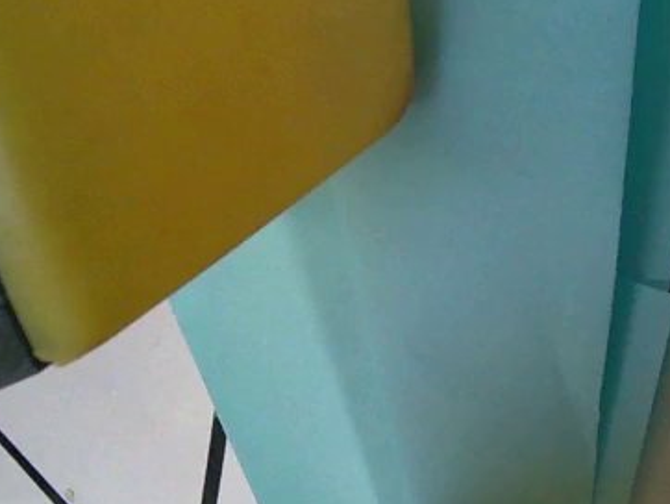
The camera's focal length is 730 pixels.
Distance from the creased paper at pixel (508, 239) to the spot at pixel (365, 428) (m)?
The distance separating the spot at pixel (365, 428) and the creased paper at pixel (508, 239) is roughly 0.033 m.
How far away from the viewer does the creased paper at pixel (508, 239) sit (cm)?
The range from the camera to the creased paper at pixel (508, 239) is 7.2 cm.
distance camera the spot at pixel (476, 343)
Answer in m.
The depth of the spot at pixel (476, 343) is 0.077 m.
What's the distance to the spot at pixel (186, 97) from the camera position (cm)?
The spot at pixel (186, 97) has a depth from the camera of 5.4 cm.
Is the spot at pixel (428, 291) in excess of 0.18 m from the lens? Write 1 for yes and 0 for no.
0
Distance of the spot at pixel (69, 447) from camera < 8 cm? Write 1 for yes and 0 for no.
0
